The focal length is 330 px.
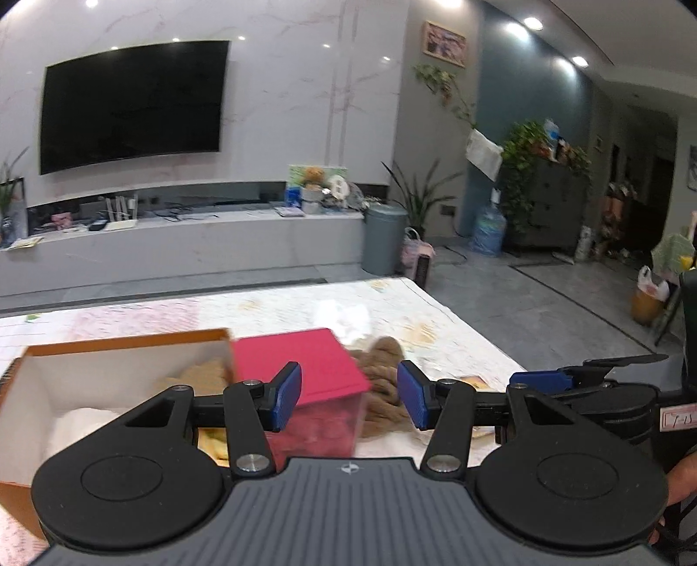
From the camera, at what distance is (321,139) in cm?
179.8

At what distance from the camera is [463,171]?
2.284m

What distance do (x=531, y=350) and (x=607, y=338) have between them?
656 millimetres

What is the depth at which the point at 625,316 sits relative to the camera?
5.403 feet

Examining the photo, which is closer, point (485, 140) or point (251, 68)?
point (251, 68)

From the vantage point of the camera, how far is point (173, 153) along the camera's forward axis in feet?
4.671

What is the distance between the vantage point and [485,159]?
85.39 inches

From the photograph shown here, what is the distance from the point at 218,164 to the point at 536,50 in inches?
116.83

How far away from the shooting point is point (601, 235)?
129.85 inches

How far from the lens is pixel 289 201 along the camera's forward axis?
1.877 metres

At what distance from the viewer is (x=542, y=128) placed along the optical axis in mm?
2211

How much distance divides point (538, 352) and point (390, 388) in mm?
1174

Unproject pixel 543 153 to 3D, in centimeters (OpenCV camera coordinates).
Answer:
(165.4, -118.0, 224.6)

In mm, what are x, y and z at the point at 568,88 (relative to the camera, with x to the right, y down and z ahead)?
(2324, -2165, 2363)

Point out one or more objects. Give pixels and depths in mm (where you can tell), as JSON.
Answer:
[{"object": "brown knotted plush", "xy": [384, 388], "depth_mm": 373}, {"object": "orange box", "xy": [122, 344], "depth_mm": 297}, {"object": "grey bin", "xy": [384, 237], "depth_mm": 1760}, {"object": "pink box", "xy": [305, 366]}]

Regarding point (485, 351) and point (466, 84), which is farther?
point (466, 84)

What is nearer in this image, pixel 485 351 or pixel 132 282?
pixel 485 351

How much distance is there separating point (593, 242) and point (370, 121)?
9.854ft
